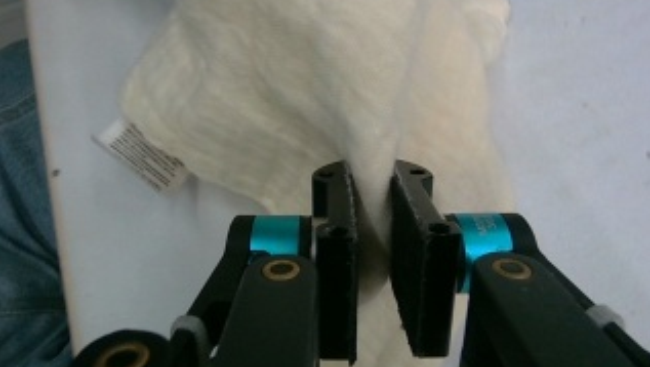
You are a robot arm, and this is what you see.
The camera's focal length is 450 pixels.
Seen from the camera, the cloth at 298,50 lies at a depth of 0.12 metres.
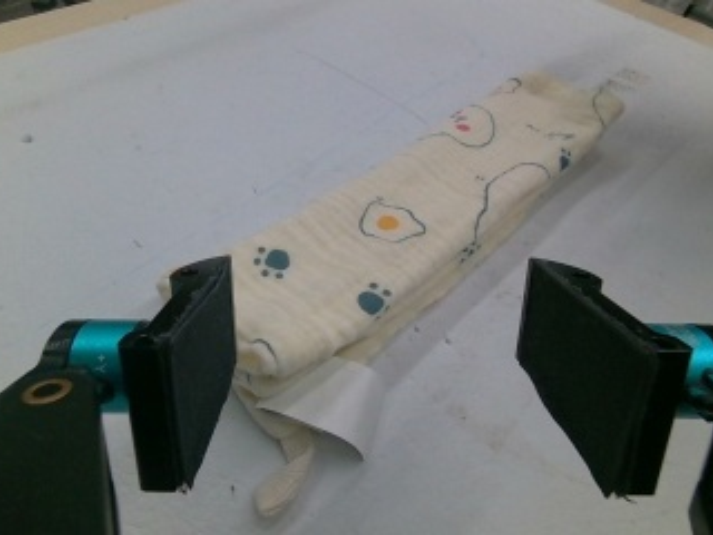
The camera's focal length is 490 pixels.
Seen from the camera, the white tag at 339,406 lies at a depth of 0.17 metres.
